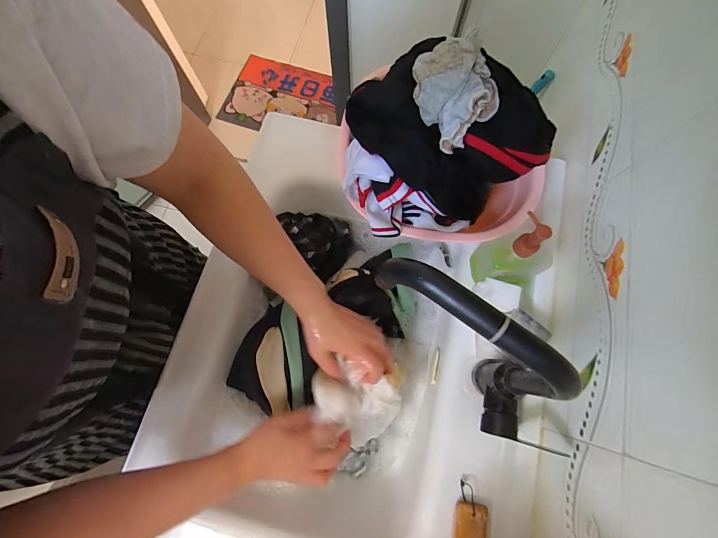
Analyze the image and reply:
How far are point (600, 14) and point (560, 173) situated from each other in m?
0.279

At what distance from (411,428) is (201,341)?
35.5 centimetres

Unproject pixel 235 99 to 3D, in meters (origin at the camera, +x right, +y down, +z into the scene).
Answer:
(-0.594, -0.820, 1.607)

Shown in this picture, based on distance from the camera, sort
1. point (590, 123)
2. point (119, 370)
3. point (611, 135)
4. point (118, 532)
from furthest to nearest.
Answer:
point (590, 123), point (611, 135), point (119, 370), point (118, 532)

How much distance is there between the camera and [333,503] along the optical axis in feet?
1.549

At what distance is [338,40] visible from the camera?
3.165ft

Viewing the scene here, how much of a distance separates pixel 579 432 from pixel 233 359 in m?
0.459

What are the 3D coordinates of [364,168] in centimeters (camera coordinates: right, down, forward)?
(0.7, -11.7, 38.8)

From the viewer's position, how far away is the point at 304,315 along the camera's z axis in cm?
43.0

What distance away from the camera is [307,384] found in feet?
1.512

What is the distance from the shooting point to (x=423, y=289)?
25.8 centimetres

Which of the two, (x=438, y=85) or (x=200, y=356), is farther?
(x=200, y=356)

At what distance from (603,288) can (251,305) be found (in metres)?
0.475

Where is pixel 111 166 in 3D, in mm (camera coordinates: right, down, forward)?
(-193, -80, 259)

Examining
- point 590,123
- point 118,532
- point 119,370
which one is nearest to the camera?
point 118,532

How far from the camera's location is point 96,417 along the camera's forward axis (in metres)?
0.385

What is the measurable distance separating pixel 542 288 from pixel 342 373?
0.303 metres

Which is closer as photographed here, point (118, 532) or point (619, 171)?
point (118, 532)

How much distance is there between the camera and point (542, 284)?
46.6 cm

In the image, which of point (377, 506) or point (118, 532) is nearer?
point (118, 532)

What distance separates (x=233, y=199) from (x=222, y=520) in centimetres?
40.4

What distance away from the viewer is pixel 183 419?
1.527 ft

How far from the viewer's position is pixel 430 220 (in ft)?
1.409
